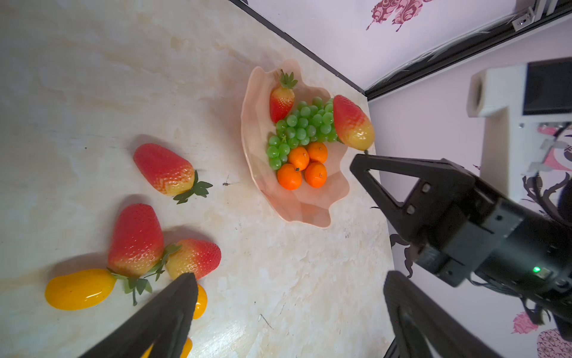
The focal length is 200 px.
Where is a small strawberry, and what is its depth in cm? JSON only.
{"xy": [197, 257], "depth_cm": 20.6}
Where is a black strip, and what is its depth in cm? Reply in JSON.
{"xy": [278, 32], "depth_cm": 44.6}
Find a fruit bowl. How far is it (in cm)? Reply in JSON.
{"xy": [304, 204], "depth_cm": 33.7}
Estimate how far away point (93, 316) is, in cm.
16.7
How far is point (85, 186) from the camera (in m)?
0.177
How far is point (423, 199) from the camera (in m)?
0.161
